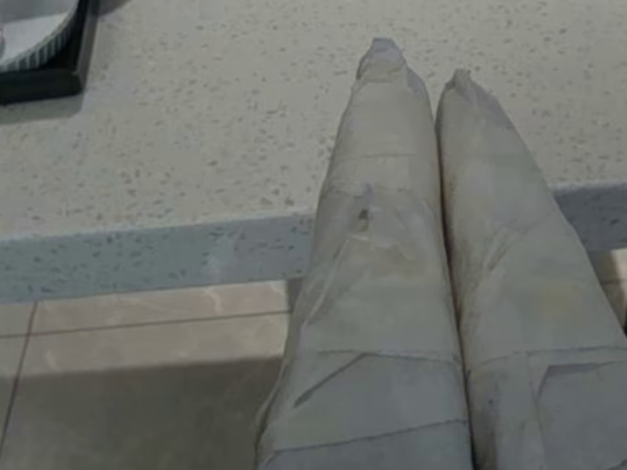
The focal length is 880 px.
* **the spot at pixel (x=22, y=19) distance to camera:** 39.4cm
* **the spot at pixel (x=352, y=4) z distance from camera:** 42.0cm
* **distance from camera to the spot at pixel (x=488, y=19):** 40.4cm
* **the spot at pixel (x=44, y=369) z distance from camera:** 130.9cm
